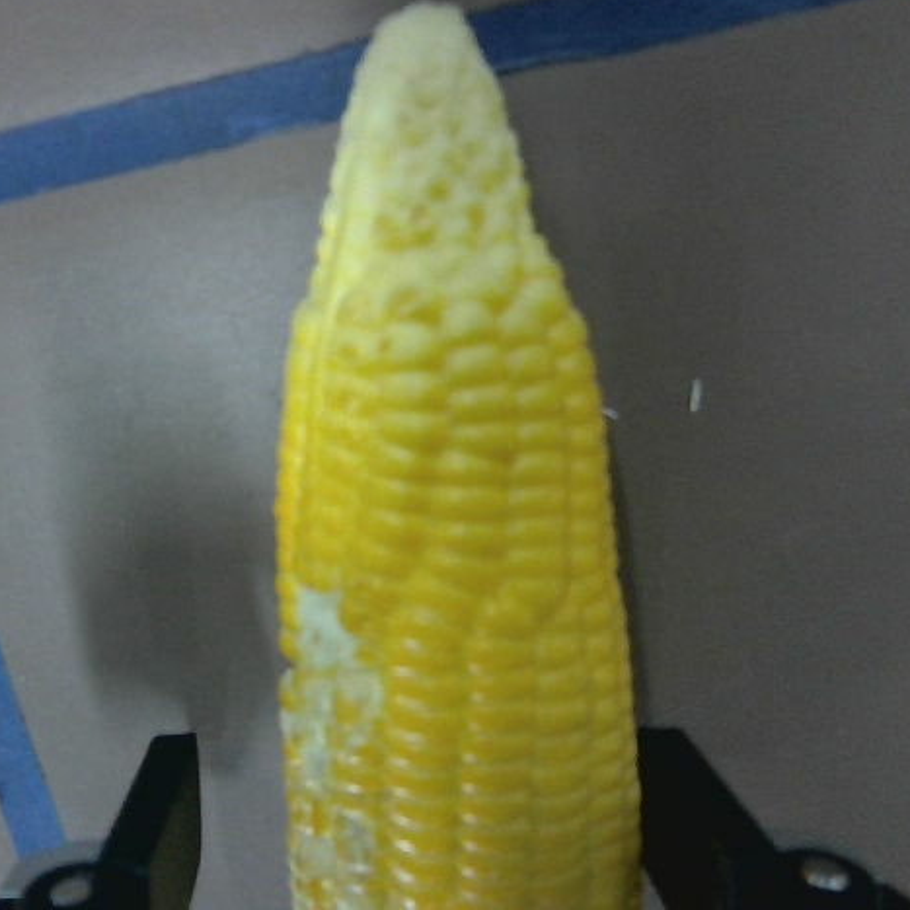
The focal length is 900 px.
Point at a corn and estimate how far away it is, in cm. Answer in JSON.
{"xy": [460, 733], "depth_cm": 10.7}
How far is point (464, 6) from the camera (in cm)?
12.7
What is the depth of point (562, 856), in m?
0.111
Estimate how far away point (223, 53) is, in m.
0.130
